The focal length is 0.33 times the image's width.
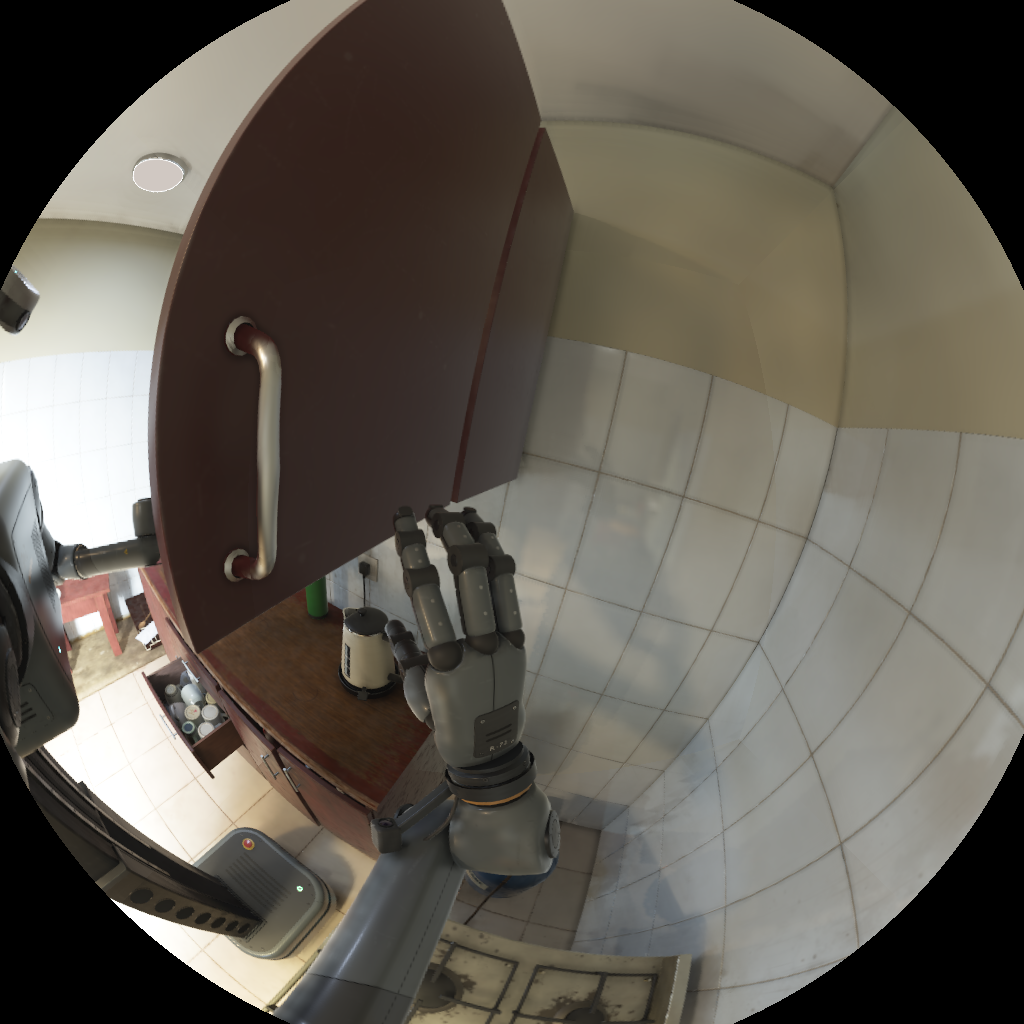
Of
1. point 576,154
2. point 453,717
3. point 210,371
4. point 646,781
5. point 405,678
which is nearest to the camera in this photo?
point 210,371

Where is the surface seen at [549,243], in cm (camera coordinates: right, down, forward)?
(7.6, -54.5, 52.8)

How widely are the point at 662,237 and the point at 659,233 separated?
14 mm

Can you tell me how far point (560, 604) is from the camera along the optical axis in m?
0.838

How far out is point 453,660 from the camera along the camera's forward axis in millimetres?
163

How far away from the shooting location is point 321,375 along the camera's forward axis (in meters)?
0.184

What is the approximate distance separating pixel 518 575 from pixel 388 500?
1.912 feet

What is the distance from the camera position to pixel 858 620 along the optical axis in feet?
1.133

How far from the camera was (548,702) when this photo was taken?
92.3 cm

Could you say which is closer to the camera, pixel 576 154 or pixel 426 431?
pixel 426 431

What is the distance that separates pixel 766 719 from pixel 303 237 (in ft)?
3.321

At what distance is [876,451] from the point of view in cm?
37.0

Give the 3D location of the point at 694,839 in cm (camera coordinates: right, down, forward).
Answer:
(46.1, 82.8, 46.4)

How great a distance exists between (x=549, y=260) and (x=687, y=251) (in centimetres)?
34.6

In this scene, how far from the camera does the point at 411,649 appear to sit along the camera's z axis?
233 millimetres

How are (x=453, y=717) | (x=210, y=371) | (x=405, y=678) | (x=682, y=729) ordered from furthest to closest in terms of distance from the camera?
1. (x=682, y=729)
2. (x=405, y=678)
3. (x=453, y=717)
4. (x=210, y=371)

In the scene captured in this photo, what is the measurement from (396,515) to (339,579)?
42.32 inches

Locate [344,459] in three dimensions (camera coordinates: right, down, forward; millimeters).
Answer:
(-129, -41, 236)

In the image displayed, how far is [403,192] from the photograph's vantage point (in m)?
0.168

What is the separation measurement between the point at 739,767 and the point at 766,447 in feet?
2.481

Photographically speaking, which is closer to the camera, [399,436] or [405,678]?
[405,678]

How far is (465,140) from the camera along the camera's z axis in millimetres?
188

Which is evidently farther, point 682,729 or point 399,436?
point 682,729
